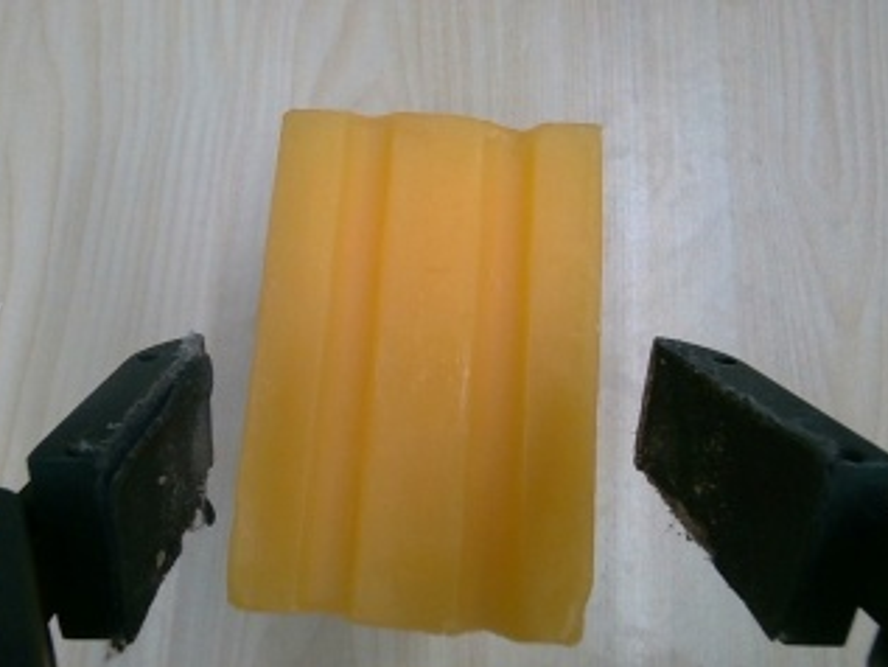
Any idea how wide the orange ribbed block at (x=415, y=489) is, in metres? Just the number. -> 0.068
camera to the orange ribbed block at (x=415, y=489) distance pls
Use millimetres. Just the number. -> 118
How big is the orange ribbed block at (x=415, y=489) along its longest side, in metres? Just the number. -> 0.105
